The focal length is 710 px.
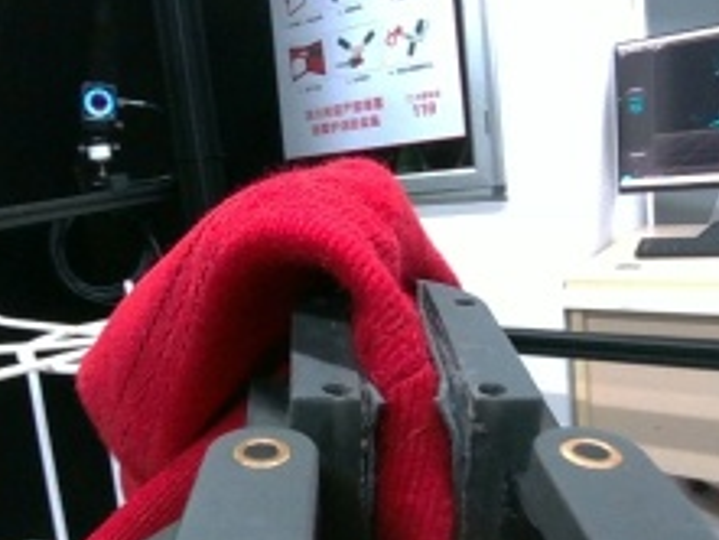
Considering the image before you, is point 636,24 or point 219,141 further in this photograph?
point 636,24

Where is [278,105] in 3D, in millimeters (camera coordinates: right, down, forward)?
(-201, -402, 1743)

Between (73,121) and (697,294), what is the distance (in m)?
1.27

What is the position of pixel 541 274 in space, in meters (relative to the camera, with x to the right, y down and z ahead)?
(0.382, 0.012, 1.516)

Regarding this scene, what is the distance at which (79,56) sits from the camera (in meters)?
1.47

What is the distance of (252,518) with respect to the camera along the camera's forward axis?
6.0 cm

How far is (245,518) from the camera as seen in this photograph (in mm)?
60

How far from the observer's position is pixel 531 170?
150.9 cm

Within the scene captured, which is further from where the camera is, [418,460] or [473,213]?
[473,213]

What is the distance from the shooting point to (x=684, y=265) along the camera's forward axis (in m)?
1.44

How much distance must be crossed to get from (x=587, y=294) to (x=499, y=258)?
21.0cm

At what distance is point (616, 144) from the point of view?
5.811 ft

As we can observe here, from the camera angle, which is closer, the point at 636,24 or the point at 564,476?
the point at 564,476

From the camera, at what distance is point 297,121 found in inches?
68.36

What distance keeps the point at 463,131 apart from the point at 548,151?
180mm

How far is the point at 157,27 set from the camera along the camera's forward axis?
5.313 feet

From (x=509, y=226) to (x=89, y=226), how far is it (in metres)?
0.89
